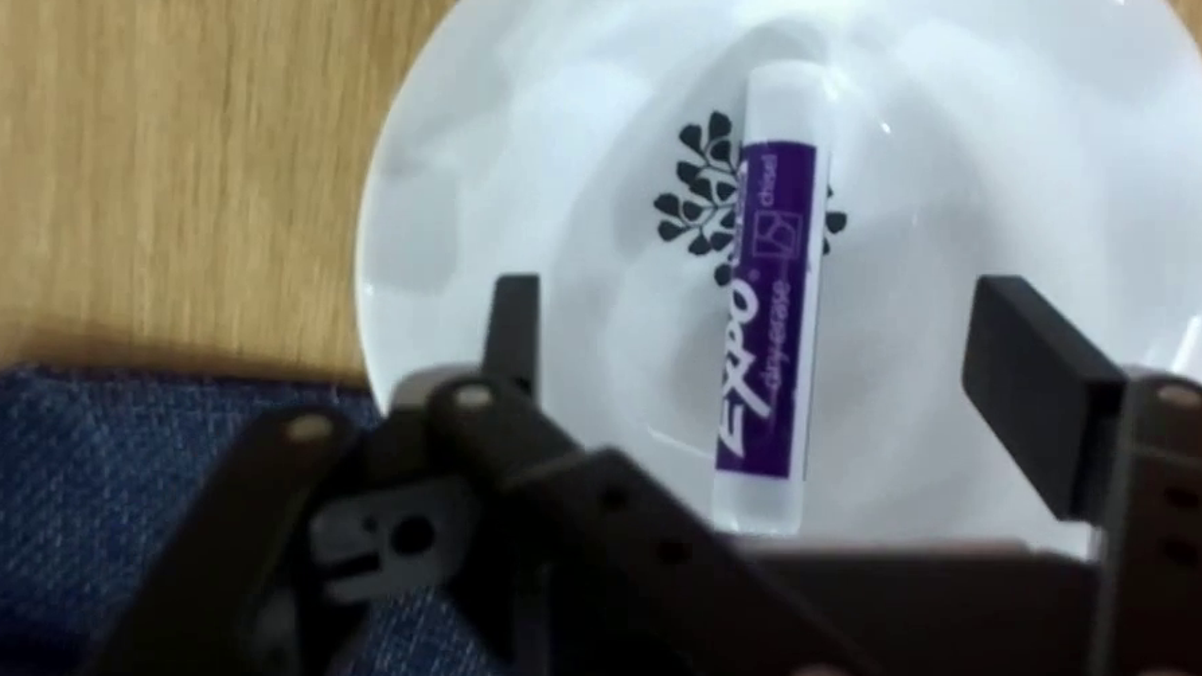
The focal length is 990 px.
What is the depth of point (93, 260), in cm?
23.5
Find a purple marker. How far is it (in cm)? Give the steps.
Position in the image: (763, 386)
Edges: (730, 294), (816, 301)
Apparent size = sqrt((816 - 730)^2 + (301 - 294)^2) = 86 px
Actual size ≈ 1.5 cm
Depth = focal length * actual size / apparent size = 990 * 1.5 / 86 = 17.3 cm
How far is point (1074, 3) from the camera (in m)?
0.156
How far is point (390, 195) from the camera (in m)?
0.156
